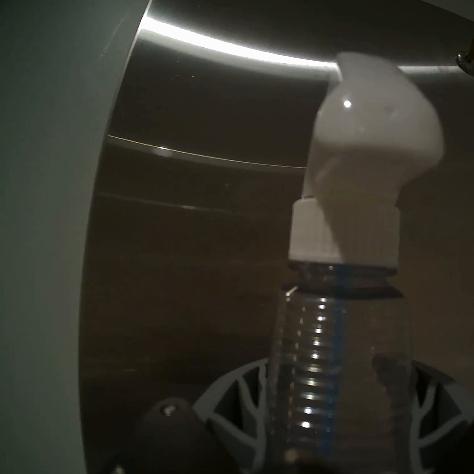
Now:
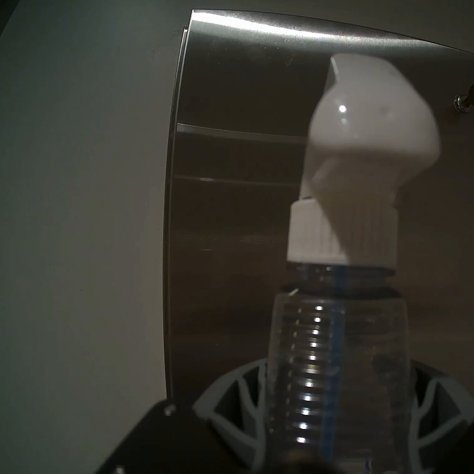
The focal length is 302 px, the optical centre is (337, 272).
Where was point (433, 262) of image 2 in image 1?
[442, 224]
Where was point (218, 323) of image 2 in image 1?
[151, 285]
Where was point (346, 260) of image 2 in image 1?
moved
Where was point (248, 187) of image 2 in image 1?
[209, 113]
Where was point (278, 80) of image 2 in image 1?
[257, 11]
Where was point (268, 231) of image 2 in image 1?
[231, 166]
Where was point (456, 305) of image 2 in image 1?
[473, 280]
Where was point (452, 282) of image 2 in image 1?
[467, 252]
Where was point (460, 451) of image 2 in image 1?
on the gripper
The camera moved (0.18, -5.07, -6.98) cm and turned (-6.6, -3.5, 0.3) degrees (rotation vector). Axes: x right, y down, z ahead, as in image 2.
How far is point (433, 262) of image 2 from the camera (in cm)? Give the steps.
In image 1: (442, 224)
Lens distortion: small
Without the rotation = (442, 224) rotated by (6.6, 3.5, -0.3) degrees = (466, 185)
Parallax in y = 185 - 262 = -77 px
Pixels from centre = 185 - 272 = -87 px
Depth = (focal length * move down - pixels from centre * move ahead) / parallax = (302 * (-5.07) - (-87) * (-6.98)) / (-77) = (-1531.14 - 607.26) / (-77) = -2138.4 / (-77) = 27.8 cm
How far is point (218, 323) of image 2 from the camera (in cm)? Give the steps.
In image 1: (151, 285)
Lens distortion: too large to triangulate
Depth: about 23.3 cm
